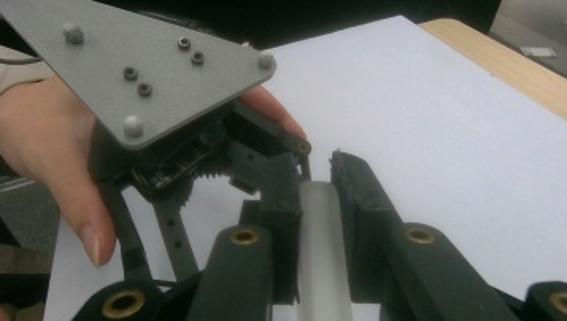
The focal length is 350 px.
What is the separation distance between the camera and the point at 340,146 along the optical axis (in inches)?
13.84

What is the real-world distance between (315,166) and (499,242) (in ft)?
0.538

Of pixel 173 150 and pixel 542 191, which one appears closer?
pixel 173 150

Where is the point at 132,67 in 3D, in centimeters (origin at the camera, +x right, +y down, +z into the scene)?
(-5.3, -3.2, 12.0)

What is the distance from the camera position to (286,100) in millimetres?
412

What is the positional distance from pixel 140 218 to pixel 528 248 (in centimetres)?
31.7

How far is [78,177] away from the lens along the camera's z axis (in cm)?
15.1

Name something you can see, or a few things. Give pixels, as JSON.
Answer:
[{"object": "card", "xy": [320, 235]}]

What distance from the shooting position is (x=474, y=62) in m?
0.438

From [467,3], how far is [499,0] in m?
0.107

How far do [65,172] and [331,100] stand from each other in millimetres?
305

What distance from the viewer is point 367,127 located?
0.369 m

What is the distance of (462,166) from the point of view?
1.054ft

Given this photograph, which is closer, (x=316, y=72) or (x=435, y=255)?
(x=435, y=255)

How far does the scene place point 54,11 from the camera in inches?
4.62

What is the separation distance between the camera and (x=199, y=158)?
16.5 centimetres

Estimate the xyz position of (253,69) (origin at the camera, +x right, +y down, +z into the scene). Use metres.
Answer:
(-0.012, -0.035, 0.132)

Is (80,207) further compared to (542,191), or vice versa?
(542,191)
